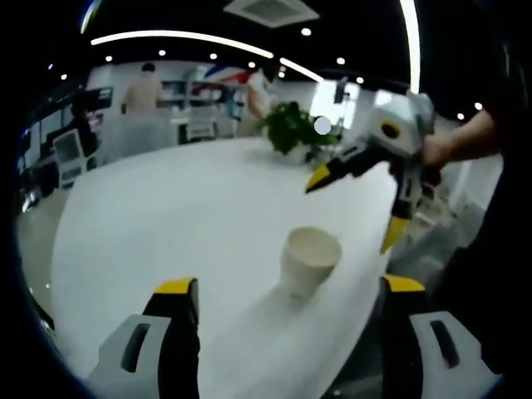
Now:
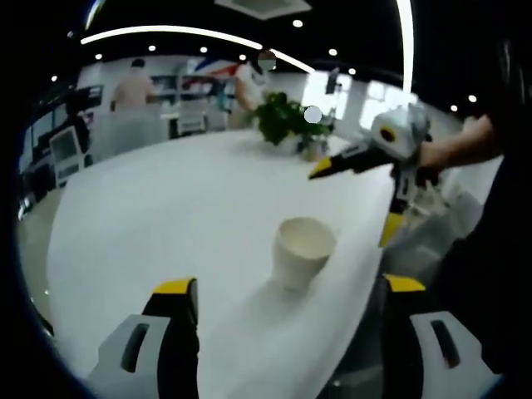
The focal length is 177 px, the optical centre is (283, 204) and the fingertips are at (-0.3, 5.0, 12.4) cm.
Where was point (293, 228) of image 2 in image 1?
[302, 238]
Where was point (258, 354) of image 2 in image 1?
[261, 359]
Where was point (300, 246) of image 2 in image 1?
[308, 255]
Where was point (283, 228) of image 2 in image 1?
[292, 237]
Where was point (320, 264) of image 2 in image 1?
[326, 273]
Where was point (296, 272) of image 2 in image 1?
[302, 280]
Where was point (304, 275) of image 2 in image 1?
[310, 283]
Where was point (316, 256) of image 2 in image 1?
[322, 265]
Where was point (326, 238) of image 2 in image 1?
[332, 247]
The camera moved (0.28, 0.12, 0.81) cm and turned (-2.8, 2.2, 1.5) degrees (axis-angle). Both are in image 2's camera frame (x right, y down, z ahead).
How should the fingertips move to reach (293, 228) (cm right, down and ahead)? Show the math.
Match in image 1: (302, 238)
Lens distortion: small
Corrected for the turn = (302, 238) rotated by (2.8, -2.2, -1.5) degrees = (296, 229)
Disparity in x = 296 - 293 = 3 px, too small to triangulate
Estimated depth ≈ 22.8 cm
Right of the camera = (x - centre x) * depth / focal length = (293 - 283) * 22.8 / 177 = 1.3 cm
Down from the camera = (y - centre y) * depth / focal length = (228 - 204) * 22.8 / 177 = 3.1 cm
Offset = (right, down, depth) - fingertips = (1.3, 3.1, 22.8) - (-0.3, 5.0, 12.4) = (1.6, -1.9, 10.4) cm
Would the fingertips close on that exact spot? no
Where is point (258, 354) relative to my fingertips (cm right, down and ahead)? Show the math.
Match in image 1: (261, 359)
Lens distortion: too large to triangulate
Estimated depth ≈ 16.3 cm
Right of the camera ≈ -3.3 cm
Down from the camera ≈ 19.1 cm
Offset = (right, down, depth) - fingertips = (-3.3, 19.1, 16.3) - (-0.3, 5.0, 12.4) = (-3.0, 14.1, 3.9) cm
Would the fingertips close on that exact spot? no
